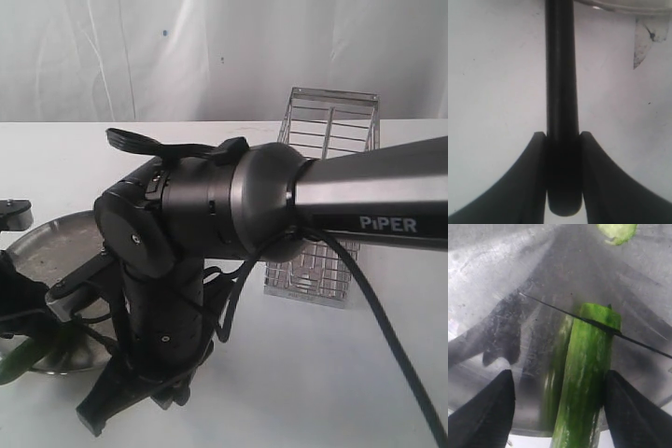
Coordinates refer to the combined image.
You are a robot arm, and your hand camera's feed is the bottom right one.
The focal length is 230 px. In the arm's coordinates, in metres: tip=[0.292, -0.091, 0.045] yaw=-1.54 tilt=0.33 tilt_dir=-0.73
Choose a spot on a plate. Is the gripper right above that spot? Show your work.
Plate: at (468, 284)
Where the gripper would land: (553, 377)
Offset right in the image ≈ -0.044 m
Offset up in the image ≈ 0.052 m
Image right, in the arm's axes = (cos(yaw), sin(yaw)) = (cos(-1.54), sin(-1.54)) = (0.031, -1.000)
Image up, in the arm's axes = (-sin(yaw), cos(yaw)) = (1.000, 0.031)
Move = offset right * image right + offset up * image up = -0.044 * (0.031, -1.000) + 0.052 * (1.000, 0.031) = (0.051, 0.046) m
Goal = tip + move = (0.292, -0.091) + (0.051, 0.046) = (0.343, -0.045) m
Length of the move = sqrt(0.051^2 + 0.046^2) = 0.069 m
Lined up (within 0.02 m)? 0.069 >= 0.02, so no
